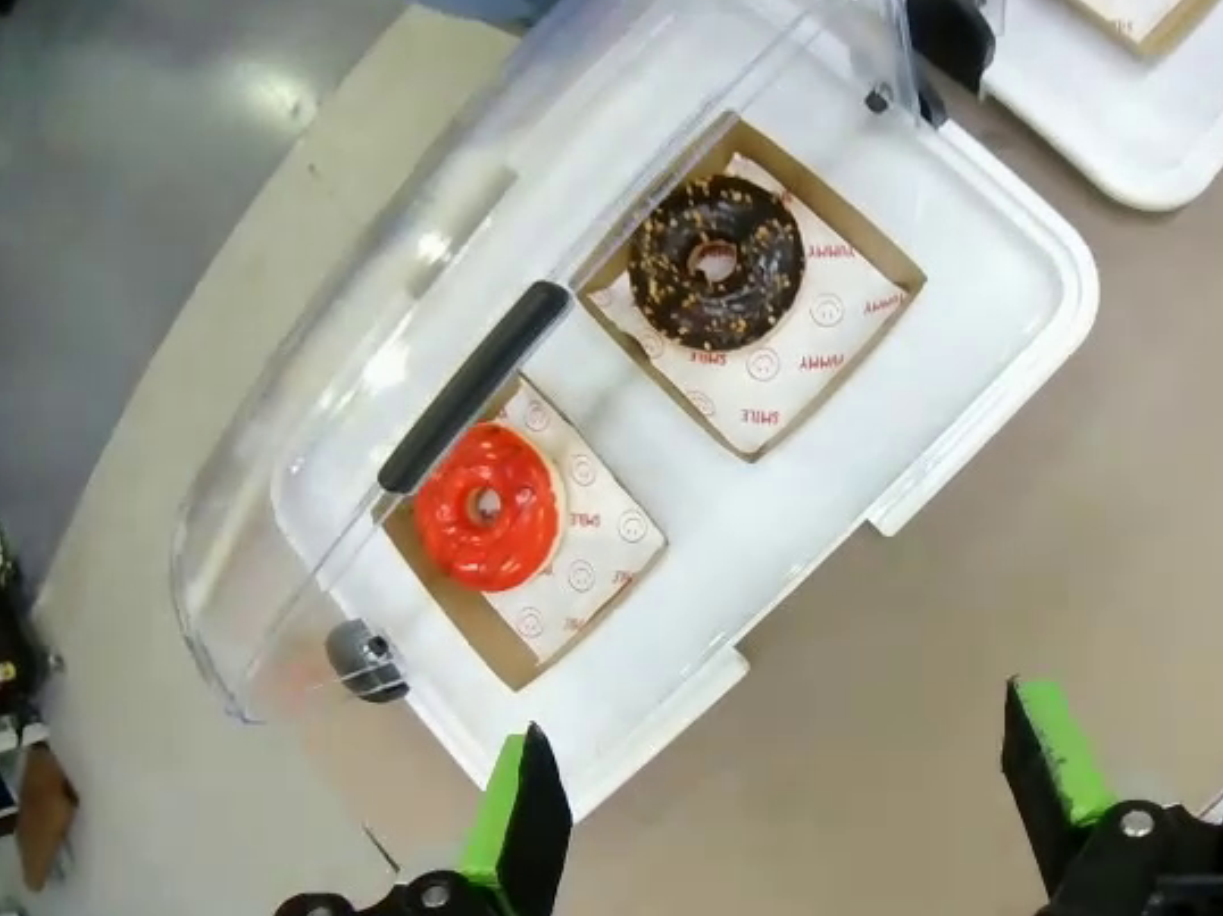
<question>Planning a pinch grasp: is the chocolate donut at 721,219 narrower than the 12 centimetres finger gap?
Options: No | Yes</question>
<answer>Yes</answer>
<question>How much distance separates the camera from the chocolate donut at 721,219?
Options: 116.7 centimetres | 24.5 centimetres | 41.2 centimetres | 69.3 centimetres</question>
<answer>41.2 centimetres</answer>
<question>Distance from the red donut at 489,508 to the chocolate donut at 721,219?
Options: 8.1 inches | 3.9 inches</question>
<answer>8.1 inches</answer>
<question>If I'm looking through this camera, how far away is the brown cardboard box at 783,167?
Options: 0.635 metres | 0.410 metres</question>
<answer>0.410 metres</answer>
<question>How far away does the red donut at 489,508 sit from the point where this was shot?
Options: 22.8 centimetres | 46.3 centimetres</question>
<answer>46.3 centimetres</answer>
